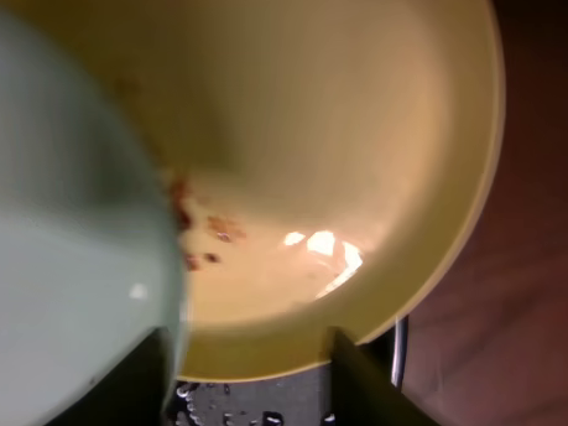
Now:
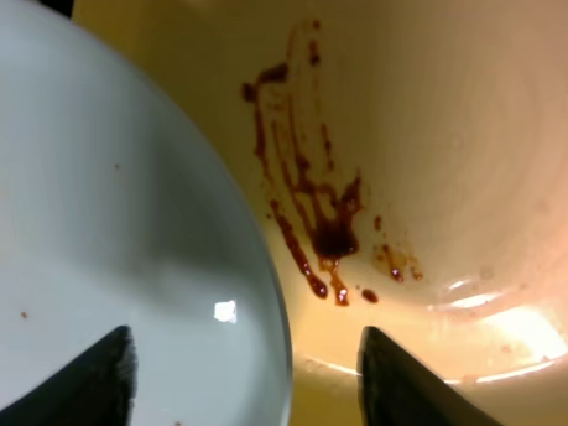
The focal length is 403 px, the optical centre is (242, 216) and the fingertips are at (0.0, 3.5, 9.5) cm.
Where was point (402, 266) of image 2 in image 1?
[226, 230]
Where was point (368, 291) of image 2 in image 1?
[210, 254]
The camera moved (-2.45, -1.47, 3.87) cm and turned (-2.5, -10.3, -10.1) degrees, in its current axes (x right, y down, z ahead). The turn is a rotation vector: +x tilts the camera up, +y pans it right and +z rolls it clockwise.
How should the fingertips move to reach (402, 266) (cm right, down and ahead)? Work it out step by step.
In image 1: (226, 230)
Lens distortion: small
Corrected for the turn = (226, 230) rotated by (2.5, 10.3, 10.1) degrees = (298, 216)
Shift in x = 298 - 402 = -104 px
Pixels from centre = 298 - 242 = 56 px
Depth = (focal length · move right - pixels from centre · move ahead) / shift = (403 · (-2.45) - 56 · 3.87) / (-104) = (-987.35 - 216.72) / (-104) = -1204.07 / (-104) = 11.6 cm
Right of the camera = (x - centre x) · depth / focal length = (402 - 242) · 11.6 / 403 = 4.6 cm
Down from the camera = (y - centre y) · depth / focal length = (266 - 216) · 11.6 / 403 = 1.4 cm
Offset = (right, down, depth) - fingertips = (4.6, 1.4, 11.6) - (0.0, 3.5, 9.5) = (4.6, -2.1, 2.1) cm
Is that point where the fingertips would close? no
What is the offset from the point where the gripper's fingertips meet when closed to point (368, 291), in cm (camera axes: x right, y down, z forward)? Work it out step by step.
In image 1: (210, 254)
Lens distortion: small
Corrected for the turn = (210, 254) rotated by (2.5, 10.3, 10.1) degrees = (278, 237)
Shift in x = 278 - 368 = -90 px
Pixels from centre = 278 - 242 = 36 px
Depth = (focal length · move right - pixels from centre · move ahead) / shift = (403 · (-2.45) - 36 · 3.87) / (-90) = (-987.35 - 139.32) / (-90) = -1126.67 / (-90) = 12.5 cm
Right of the camera = (x - centre x) · depth / focal length = (368 - 242) · 12.5 / 403 = 3.9 cm
Down from the camera = (y - centre y) · depth / focal length = (291 - 216) · 12.5 / 403 = 2.3 cm
Offset = (right, down, depth) - fingertips = (3.9, 2.3, 12.5) - (0.0, 3.5, 9.5) = (3.9, -1.2, 3.0) cm
Is that point where the fingertips would close? no
